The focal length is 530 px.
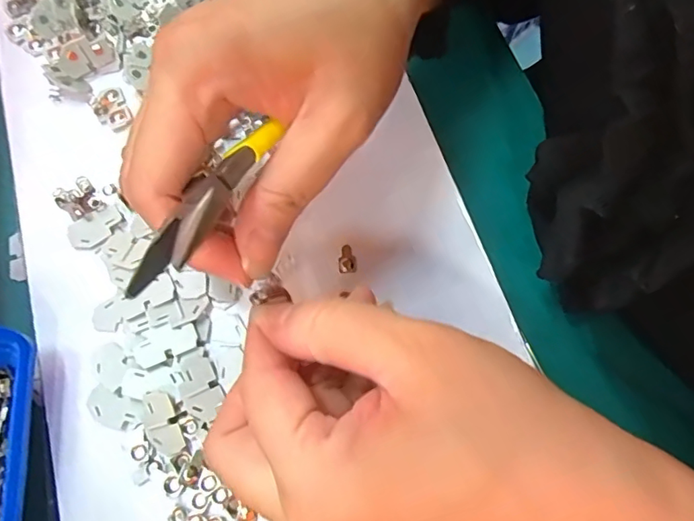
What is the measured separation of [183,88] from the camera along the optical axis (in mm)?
154

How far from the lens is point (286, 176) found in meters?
0.169

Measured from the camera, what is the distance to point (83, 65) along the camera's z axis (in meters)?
0.272

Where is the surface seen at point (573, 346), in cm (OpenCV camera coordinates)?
(10.7, 4.1, 25.1)

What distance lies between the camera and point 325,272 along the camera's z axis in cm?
24.5

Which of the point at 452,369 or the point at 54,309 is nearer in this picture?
the point at 452,369

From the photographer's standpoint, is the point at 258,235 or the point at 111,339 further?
the point at 111,339

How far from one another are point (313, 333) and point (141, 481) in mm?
119

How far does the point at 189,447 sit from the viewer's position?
8.58 inches

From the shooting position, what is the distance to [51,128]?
0.890 feet

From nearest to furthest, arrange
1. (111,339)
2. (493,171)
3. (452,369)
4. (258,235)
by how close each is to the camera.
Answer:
1. (452,369)
2. (258,235)
3. (111,339)
4. (493,171)

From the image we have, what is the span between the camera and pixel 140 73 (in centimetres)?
27.1

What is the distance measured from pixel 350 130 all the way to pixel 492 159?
4.81 inches

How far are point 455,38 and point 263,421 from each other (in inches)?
7.63

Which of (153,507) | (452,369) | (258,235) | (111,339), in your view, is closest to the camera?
(452,369)

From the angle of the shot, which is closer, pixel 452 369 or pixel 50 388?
pixel 452 369

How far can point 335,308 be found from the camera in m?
0.157

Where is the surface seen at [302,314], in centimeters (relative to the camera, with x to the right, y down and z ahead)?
(-1.3, 1.6, 16.1)

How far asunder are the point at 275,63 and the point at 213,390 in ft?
0.446

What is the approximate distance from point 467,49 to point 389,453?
0.196 metres

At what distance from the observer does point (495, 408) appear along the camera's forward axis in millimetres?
133

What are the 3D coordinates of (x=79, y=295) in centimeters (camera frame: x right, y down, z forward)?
(-12.2, 1.6, 24.2)

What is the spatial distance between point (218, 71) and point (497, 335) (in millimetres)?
157
